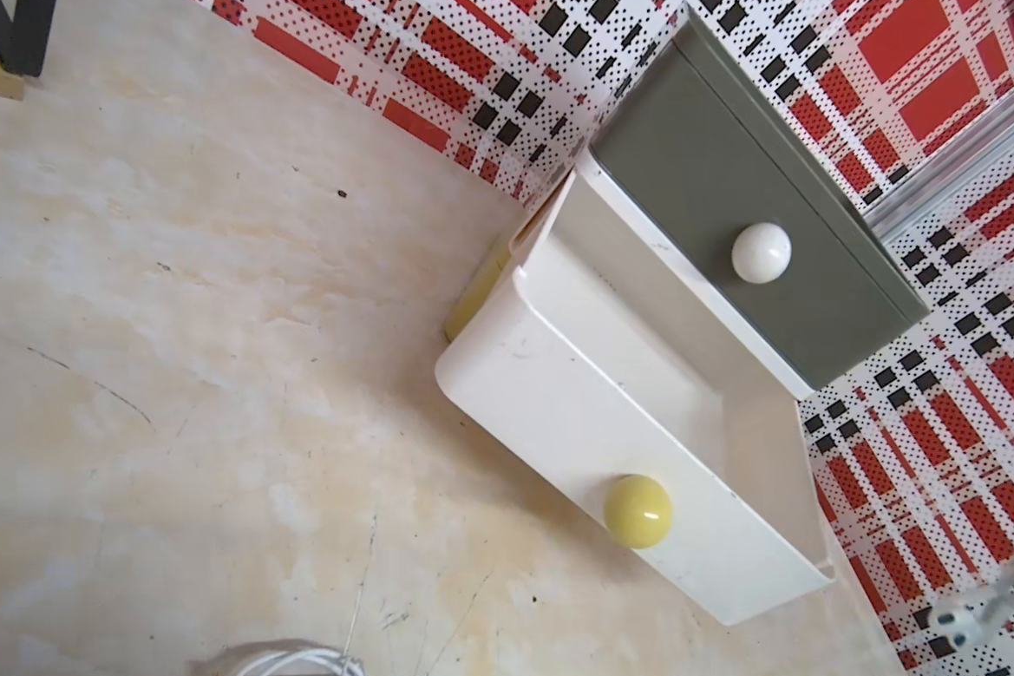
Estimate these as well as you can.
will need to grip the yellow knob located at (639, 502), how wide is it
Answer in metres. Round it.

0.03 metres.

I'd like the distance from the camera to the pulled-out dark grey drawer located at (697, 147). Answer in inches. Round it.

12 inches.

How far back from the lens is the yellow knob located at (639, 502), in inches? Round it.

9 inches.

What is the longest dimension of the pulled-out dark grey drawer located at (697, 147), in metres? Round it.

0.19 metres.

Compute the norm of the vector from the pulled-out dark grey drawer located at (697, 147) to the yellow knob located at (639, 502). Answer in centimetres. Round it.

17 centimetres.

